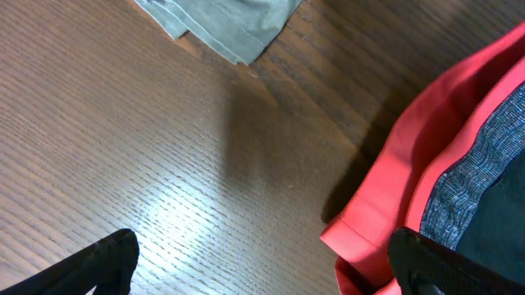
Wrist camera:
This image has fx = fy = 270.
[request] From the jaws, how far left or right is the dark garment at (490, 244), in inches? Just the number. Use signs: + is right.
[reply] 6
